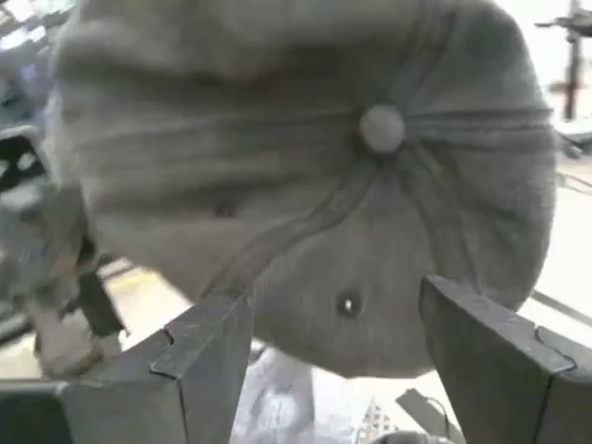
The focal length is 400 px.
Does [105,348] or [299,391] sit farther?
[105,348]

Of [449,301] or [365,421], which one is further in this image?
[365,421]

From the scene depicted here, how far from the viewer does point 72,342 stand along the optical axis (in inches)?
24.75

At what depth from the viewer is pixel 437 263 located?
138 mm

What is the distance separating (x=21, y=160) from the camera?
0.976 feet

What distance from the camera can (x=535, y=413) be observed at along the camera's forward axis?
0.198ft

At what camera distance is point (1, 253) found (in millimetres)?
243

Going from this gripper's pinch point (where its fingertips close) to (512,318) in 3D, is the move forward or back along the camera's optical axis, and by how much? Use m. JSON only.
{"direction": "back", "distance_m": 0.033}

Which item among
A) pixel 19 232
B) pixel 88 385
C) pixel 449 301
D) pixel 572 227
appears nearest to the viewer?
pixel 88 385

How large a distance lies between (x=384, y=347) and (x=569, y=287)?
86.79 inches

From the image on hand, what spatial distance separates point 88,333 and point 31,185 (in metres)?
0.43

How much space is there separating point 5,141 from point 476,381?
0.34 m

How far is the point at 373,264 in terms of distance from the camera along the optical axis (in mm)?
139

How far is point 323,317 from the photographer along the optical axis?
13.7 cm

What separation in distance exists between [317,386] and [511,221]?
0.30m

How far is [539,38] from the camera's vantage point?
334.1 cm

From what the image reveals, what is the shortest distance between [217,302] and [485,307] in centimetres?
5.6

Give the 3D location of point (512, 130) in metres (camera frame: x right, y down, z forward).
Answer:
(0.070, -0.029, 0.126)

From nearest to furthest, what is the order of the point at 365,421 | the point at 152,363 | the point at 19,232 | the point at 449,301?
1. the point at 152,363
2. the point at 449,301
3. the point at 19,232
4. the point at 365,421

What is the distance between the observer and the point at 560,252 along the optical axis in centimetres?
213.0

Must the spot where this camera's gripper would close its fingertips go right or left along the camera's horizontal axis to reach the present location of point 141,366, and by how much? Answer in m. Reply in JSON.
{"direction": "left", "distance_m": 0.036}

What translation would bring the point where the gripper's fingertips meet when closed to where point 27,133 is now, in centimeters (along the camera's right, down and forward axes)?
(-21.1, -8.4, 18.8)

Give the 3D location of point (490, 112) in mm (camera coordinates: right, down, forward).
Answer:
(63, -35, 128)

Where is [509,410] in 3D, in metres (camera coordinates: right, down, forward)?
(0.037, 0.032, 0.067)

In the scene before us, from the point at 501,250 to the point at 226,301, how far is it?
9.8 cm

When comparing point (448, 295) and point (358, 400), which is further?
point (358, 400)

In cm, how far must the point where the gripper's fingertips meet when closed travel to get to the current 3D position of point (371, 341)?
3.6
